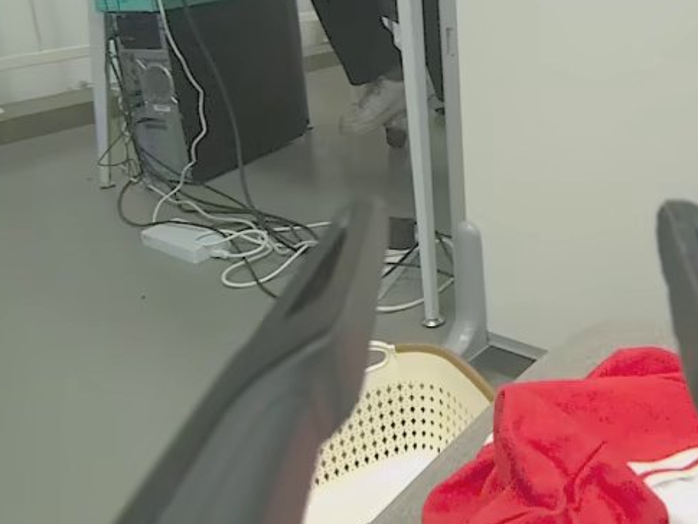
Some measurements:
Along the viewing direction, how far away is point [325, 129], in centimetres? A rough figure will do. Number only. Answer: 229
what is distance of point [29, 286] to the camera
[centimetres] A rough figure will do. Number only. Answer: 160
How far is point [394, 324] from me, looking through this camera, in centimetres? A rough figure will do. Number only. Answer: 123
